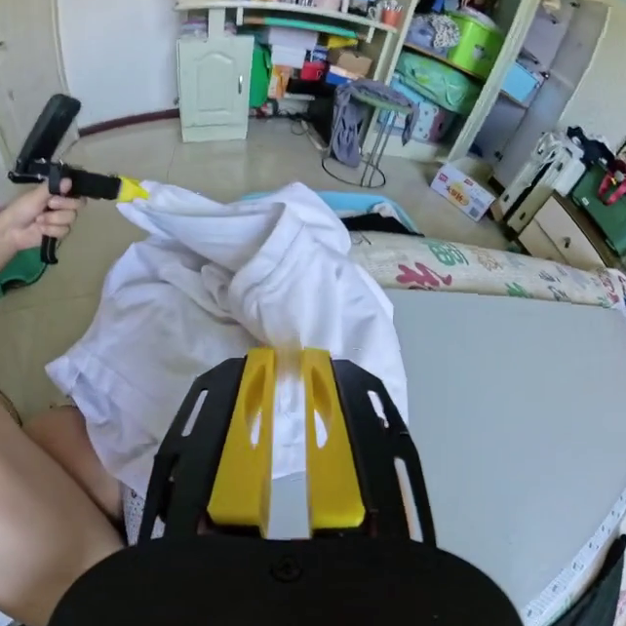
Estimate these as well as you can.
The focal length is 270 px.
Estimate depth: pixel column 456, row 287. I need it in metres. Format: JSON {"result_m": 0.674}
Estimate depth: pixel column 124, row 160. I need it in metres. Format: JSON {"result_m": 2.262}
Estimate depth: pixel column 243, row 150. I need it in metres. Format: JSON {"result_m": 2.570}
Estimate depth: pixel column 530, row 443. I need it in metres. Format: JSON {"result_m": 0.455}
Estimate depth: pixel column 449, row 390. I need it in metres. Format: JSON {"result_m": 0.490}
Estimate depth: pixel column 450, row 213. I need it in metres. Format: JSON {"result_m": 2.655}
